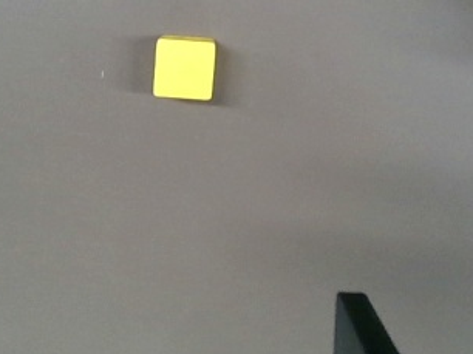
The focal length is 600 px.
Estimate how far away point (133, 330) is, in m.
0.597
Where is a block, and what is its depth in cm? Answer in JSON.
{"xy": [186, 59], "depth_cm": 50.0}
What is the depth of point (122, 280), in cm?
58.8
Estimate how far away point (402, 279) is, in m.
0.581
